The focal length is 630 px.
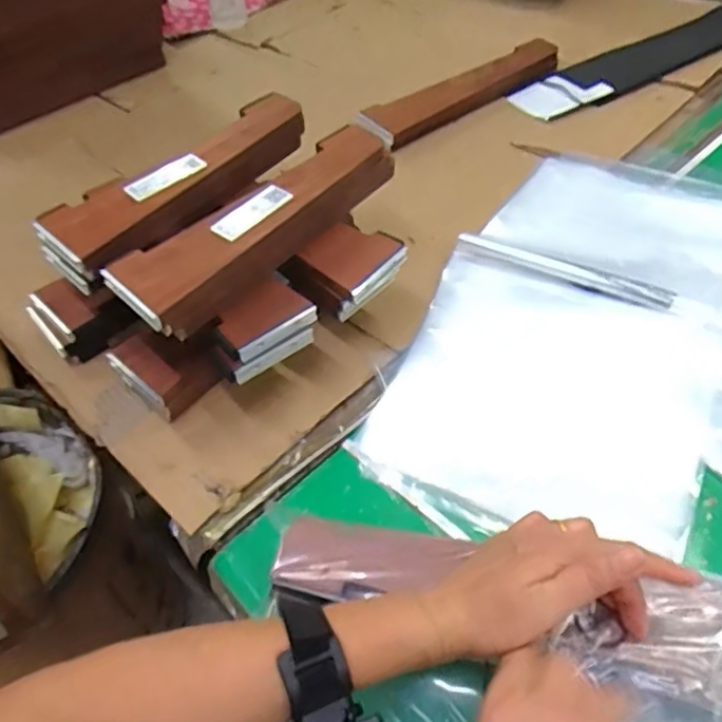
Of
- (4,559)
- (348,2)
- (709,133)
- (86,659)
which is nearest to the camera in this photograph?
(86,659)

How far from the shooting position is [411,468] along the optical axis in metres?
0.537

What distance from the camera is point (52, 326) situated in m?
0.598

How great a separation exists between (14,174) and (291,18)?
53.1 centimetres

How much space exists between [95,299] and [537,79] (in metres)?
0.690

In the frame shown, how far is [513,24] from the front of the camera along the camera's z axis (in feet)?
3.579

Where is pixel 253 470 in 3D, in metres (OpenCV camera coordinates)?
(-0.094, 0.095, 0.536)

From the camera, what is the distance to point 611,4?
1094mm

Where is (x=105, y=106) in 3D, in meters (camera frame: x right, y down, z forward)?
(-0.390, -0.387, 0.934)

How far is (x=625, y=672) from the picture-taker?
0.389 m

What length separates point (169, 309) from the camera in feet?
1.593

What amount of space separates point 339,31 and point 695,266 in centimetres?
69.1

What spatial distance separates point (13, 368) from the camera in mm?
1304

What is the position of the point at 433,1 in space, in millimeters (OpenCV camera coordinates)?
(123, -623, 1105)

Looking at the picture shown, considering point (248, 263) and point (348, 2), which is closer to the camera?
point (248, 263)

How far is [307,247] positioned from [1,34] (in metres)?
0.565

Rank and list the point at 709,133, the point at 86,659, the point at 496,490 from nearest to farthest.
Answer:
the point at 86,659 < the point at 496,490 < the point at 709,133

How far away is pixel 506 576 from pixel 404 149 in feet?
2.048

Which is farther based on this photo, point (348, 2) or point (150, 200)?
point (348, 2)

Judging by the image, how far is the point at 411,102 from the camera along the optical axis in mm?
847

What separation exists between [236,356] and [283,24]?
2.588ft

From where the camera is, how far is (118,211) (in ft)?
1.849
